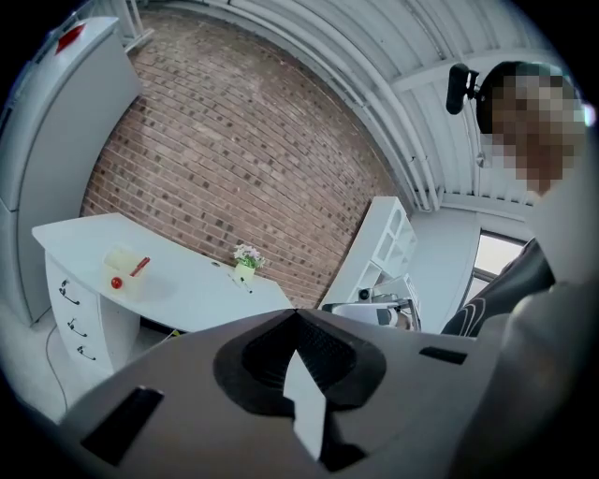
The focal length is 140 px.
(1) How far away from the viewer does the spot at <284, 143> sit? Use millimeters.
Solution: 919 mm.
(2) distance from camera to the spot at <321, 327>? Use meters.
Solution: 0.08 m.
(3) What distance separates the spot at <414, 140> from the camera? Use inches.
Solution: 41 in.
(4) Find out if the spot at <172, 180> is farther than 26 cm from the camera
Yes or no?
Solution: Yes.
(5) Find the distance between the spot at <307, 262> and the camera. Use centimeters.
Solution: 124 cm.
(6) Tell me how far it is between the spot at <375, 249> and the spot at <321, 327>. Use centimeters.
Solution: 129 cm.
